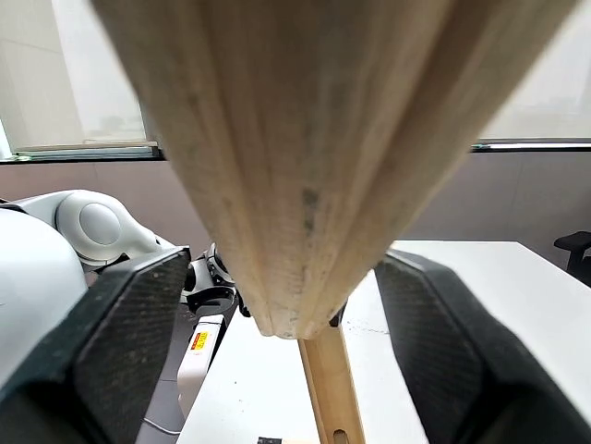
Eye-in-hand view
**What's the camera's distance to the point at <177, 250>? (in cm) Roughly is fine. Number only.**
9

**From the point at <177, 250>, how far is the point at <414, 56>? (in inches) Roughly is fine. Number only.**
3

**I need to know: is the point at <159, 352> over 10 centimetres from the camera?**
No.

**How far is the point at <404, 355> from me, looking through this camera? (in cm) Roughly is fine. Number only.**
8

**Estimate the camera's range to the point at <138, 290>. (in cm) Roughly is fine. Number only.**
7

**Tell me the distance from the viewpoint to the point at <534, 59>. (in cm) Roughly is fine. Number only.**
4

